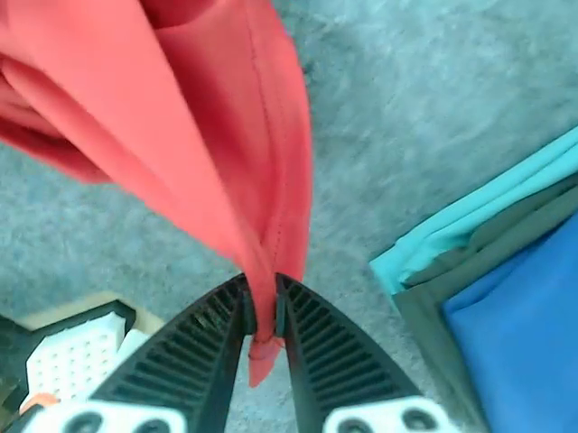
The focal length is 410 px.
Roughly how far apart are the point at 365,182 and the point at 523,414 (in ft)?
0.461

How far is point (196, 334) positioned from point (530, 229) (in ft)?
0.569

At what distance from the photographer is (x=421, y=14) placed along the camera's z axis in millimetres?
201

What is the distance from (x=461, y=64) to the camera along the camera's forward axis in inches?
8.29

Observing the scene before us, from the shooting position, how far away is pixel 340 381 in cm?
8.8

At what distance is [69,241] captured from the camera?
23.1cm

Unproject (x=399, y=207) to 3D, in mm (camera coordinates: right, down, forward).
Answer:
(59, -5, 236)

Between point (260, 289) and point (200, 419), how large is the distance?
5.4 centimetres

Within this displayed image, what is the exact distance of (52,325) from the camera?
250 mm

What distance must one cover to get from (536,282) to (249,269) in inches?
5.51

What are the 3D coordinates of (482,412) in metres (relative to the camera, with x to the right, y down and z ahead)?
(0.101, 0.107, 0.223)

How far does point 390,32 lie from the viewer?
0.667ft

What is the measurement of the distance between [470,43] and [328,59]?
0.238ft

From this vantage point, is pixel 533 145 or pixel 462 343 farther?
pixel 533 145

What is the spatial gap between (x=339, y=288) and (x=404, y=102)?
0.115 metres

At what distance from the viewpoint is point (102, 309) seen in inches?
9.70

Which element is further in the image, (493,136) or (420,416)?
(493,136)

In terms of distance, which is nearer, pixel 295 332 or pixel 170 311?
pixel 295 332

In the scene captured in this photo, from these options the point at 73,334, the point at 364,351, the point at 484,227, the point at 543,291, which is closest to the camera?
the point at 364,351

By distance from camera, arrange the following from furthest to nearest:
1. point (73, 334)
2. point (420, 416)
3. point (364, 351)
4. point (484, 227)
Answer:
point (73, 334) → point (484, 227) → point (364, 351) → point (420, 416)

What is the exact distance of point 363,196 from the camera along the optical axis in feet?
0.762

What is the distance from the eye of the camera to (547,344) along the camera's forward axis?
18.8cm

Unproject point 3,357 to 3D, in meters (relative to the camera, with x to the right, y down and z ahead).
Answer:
(-0.183, 0.088, 0.252)
